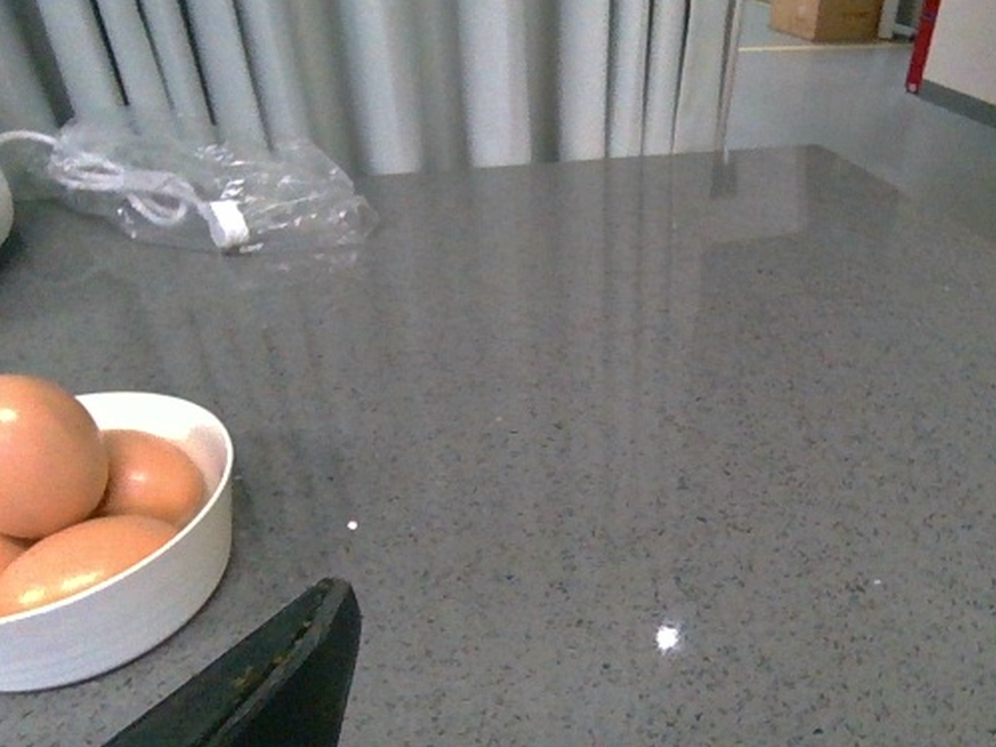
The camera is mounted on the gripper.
**If the gripper must move toward the egg near 32,442, should it shift left or right in this view?
1. left
2. right**
1

**To move the egg near 32,442 closer to the middle of the picture, which way would it have to go, right or left?
1. right
2. left**
1

